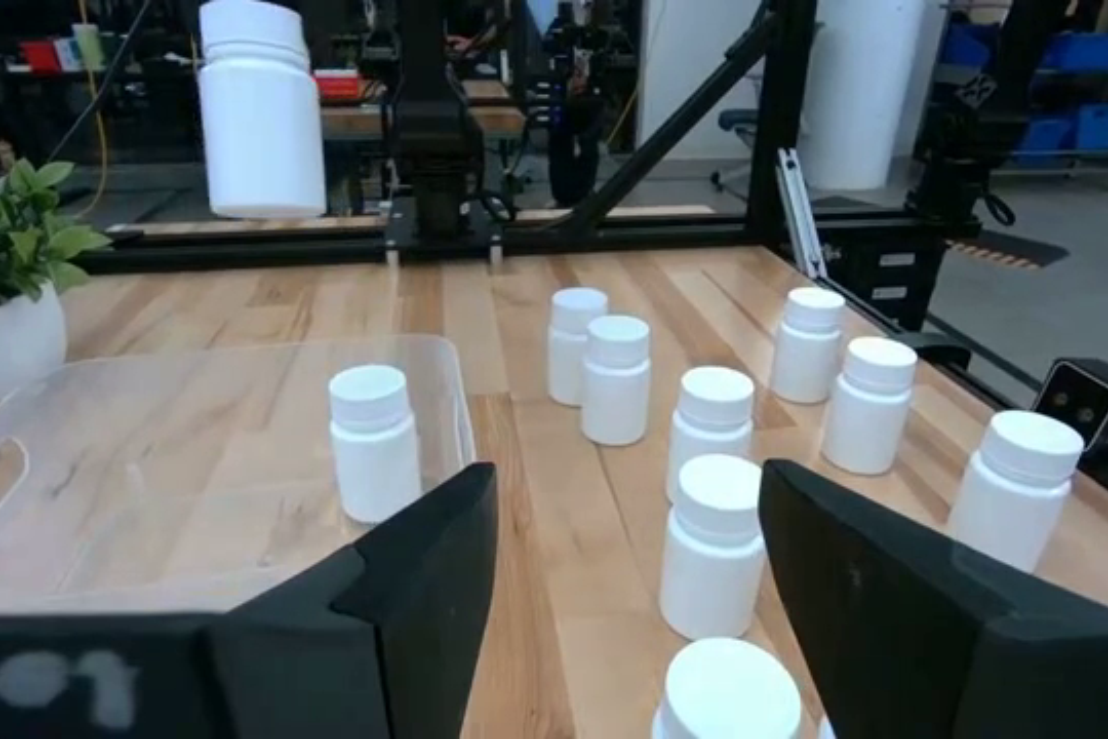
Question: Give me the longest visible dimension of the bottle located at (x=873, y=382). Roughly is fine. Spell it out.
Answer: seventy-six millimetres

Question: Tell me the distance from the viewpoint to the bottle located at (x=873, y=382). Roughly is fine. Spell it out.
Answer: three hundred fifty-four millimetres

